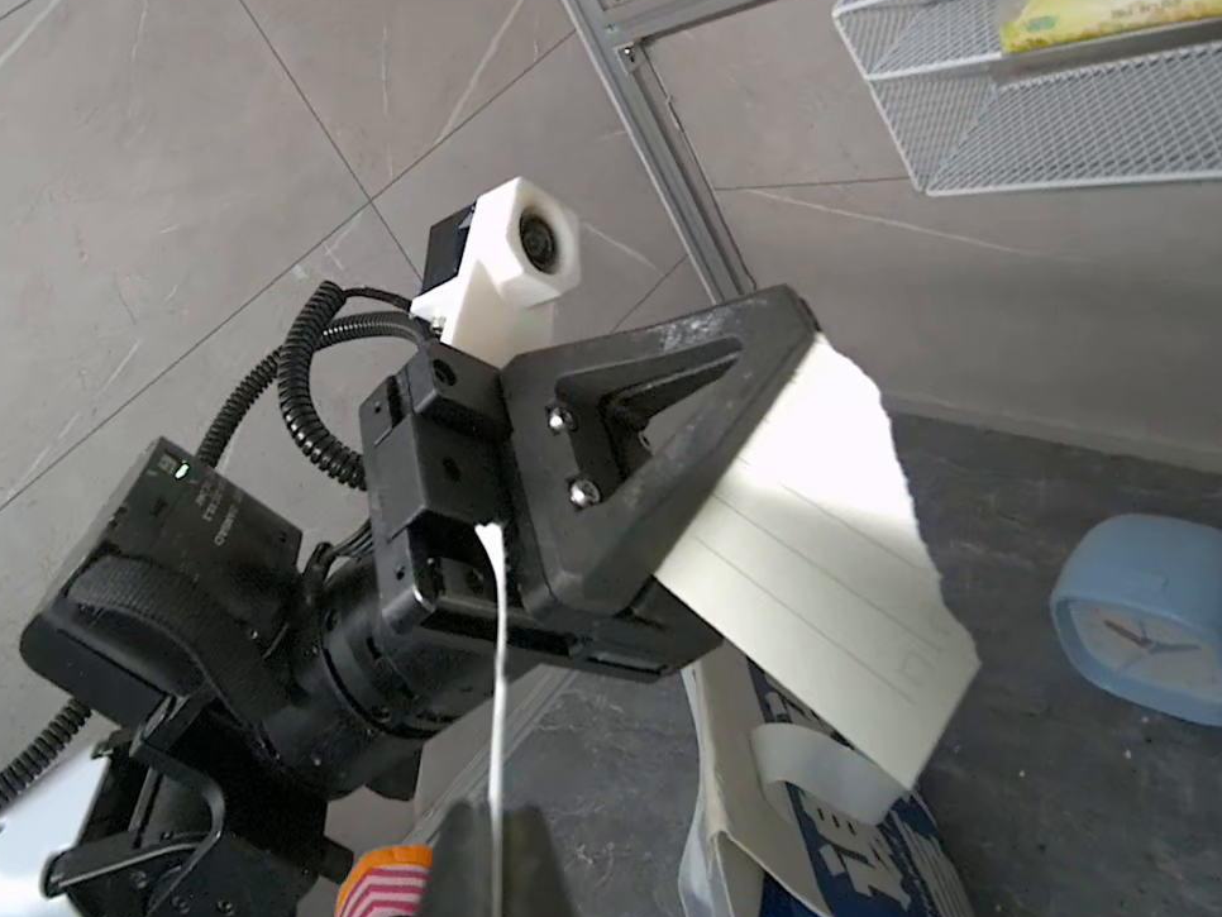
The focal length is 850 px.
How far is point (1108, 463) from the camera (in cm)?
65.2
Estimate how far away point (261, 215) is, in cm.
69.4
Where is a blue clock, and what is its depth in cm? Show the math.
Pixel: (1156, 600)
Opposite edges: (1133, 701), (1197, 525)
Apparent size = √((1197 - 1133)² + (701 - 525)²) = 187 px
Actual size ≈ 10.4 cm
Depth = focal length · actual size / apparent size = 850 · 10.4 / 187 = 47.3 cm
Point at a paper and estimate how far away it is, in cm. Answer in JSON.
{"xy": [802, 563], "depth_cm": 17.0}
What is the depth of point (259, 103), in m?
0.69
